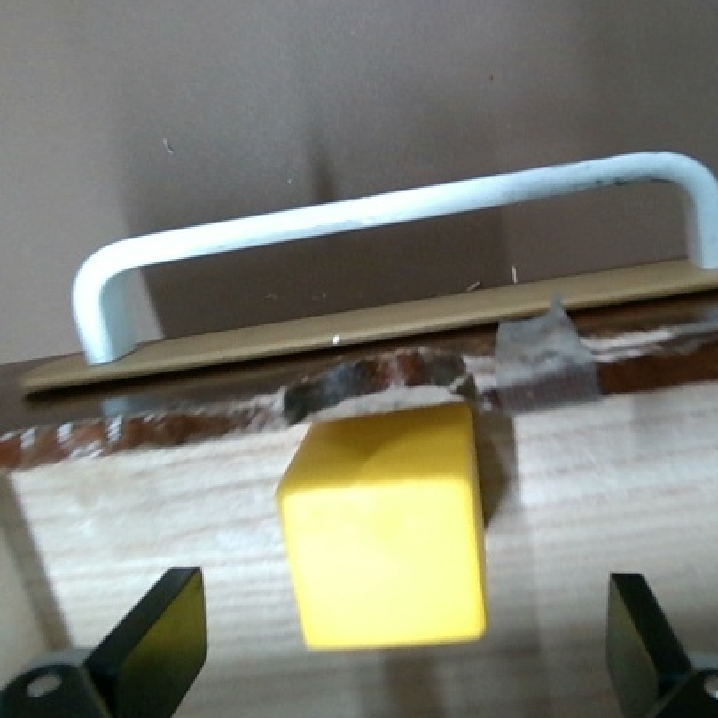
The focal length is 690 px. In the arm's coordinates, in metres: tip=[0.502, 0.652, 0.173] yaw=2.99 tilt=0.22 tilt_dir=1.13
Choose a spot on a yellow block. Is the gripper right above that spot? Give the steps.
Yellow block: at (385, 523)
Where the gripper would land: (420, 548)
Offset right in the picture ≈ -0.009 m
Offset up in the picture ≈ 0.007 m
Picture right, in the arm's axes = (cos(yaw), sin(yaw)) = (cos(2.99), sin(2.99)) = (-0.989, 0.151)
Picture up, in the arm's axes = (-sin(yaw), cos(yaw)) = (-0.151, -0.989)
Move = offset right × picture right + offset up × picture up = -0.009 × (-0.989, 0.151) + 0.007 × (-0.151, -0.989) = (0.008, -0.008) m
Target = tip + move = (0.502, 0.652) + (0.008, -0.008) = (0.510, 0.644) m
Length of the move = √(0.008² + (-0.008)²) = 0.011 m
Lined up (within 0.02 m)? 0.011 < 0.02, so yes
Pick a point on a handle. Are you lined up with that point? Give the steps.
Handle: at (399, 213)
Where the gripper would land: (420, 548)
Offset right in the picture ≈ -0.003 m
Offset up in the picture ≈ 0.086 m
Picture right, in the arm's axes = (cos(yaw), sin(yaw)) = (cos(2.99), sin(2.99)) = (-0.989, 0.151)
Picture up, in the arm's axes = (-sin(yaw), cos(yaw)) = (-0.151, -0.989)
Move = offset right × picture right + offset up × picture up = -0.003 × (-0.989, 0.151) + 0.086 × (-0.151, -0.989) = (-0.010, -0.086) m
Target = tip + move = (0.502, 0.652) + (-0.010, -0.086) = (0.492, 0.566) m
Length of the move = √((-0.010)² + (-0.086)²) = 0.087 m
Lined up (within 0.02 m)? 0.087 ≥ 0.02, so no
